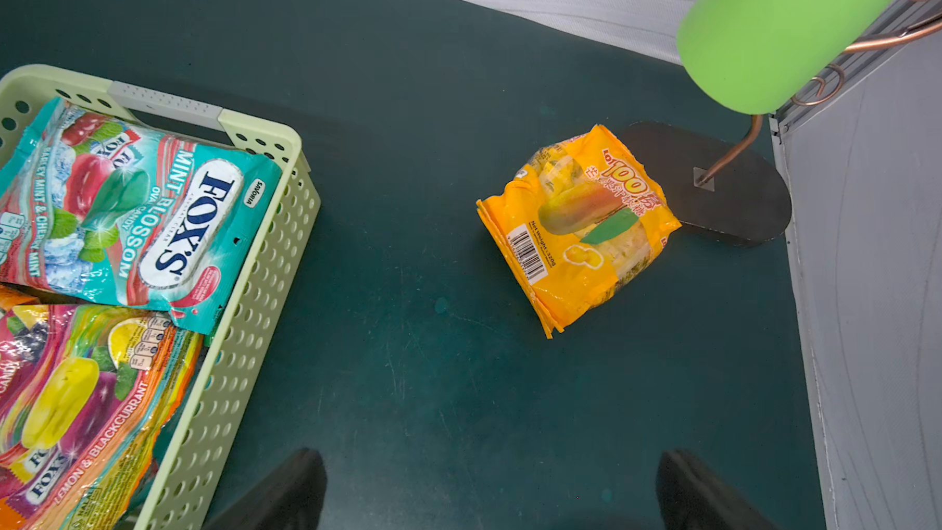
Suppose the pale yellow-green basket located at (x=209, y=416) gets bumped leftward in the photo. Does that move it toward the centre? No.
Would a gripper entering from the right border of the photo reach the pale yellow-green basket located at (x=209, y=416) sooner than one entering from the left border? No.
